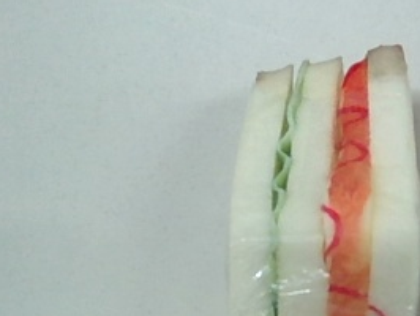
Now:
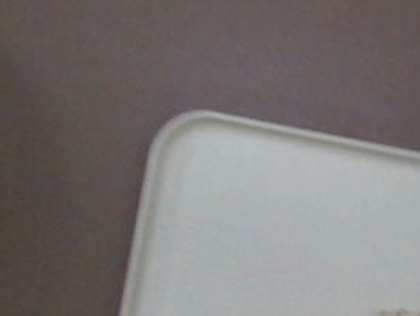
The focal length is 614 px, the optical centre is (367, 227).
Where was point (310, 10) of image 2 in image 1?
out of view
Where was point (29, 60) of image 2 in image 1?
out of view
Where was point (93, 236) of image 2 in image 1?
out of view
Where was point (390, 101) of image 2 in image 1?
out of view
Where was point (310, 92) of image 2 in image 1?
out of view
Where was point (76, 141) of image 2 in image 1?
out of view
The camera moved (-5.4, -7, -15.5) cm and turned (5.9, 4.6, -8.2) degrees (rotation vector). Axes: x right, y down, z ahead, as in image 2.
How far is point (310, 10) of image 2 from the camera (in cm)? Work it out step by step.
Match in image 1: out of view, so can't triangulate
Estimated depth ≈ 38.5 cm
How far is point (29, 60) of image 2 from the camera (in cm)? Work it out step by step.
Match in image 1: out of view, so can't triangulate
Estimated depth ≈ 38.9 cm
